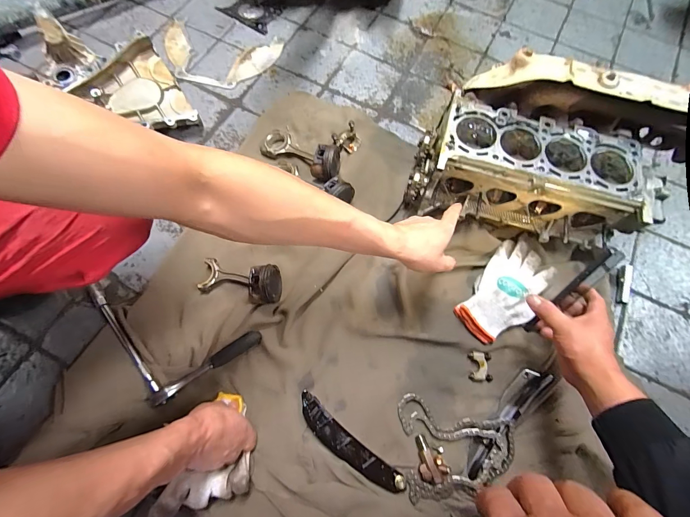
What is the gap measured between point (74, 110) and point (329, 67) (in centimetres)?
68.6

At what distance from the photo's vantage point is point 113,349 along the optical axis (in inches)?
21.19

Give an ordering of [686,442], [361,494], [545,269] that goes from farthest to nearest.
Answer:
[545,269], [361,494], [686,442]

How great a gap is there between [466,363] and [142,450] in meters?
0.485

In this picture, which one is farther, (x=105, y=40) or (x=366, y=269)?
(x=105, y=40)

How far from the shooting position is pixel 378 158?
670 millimetres

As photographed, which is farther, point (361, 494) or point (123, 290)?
point (123, 290)

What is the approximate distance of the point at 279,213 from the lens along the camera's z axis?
33.3 centimetres

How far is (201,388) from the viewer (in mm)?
521

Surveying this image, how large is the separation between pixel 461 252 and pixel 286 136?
0.432 m

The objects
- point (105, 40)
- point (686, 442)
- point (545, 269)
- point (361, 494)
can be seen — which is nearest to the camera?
point (686, 442)

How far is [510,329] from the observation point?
56.6 cm

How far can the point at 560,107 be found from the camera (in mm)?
527

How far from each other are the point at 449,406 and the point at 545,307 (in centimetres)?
23.2

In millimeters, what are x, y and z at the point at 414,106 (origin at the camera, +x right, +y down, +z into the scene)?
(162, -358, 745)

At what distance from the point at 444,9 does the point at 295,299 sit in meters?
0.843

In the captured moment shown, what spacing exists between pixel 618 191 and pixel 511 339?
285 mm

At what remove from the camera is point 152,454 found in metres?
0.331

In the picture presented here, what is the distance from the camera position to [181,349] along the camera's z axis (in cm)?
53.8

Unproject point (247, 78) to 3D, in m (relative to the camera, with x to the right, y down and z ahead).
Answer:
(-0.230, -0.425, 0.749)

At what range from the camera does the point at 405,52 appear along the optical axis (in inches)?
30.92

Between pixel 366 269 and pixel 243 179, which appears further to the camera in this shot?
pixel 366 269

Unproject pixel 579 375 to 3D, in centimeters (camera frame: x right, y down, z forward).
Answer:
(28.9, 14.5, 39.2)
